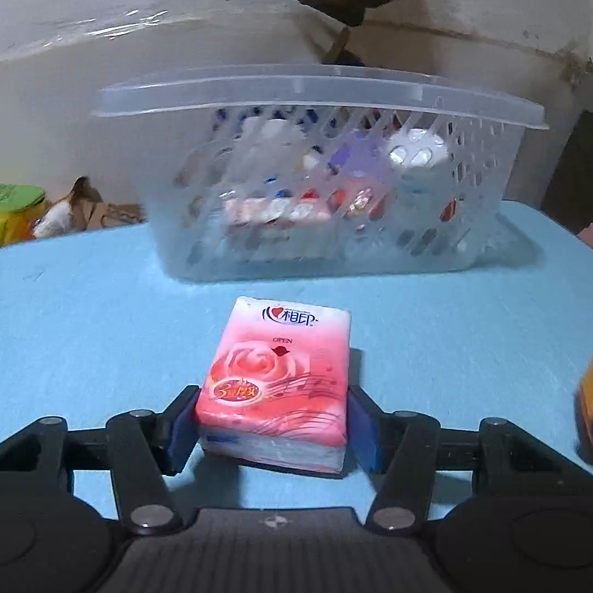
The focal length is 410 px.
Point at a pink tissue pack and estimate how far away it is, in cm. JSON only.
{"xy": [280, 384], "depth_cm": 13.9}
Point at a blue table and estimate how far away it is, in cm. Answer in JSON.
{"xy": [64, 329], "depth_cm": 22.4}
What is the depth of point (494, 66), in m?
0.858
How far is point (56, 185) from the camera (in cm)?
90.5
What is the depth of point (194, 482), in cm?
14.7
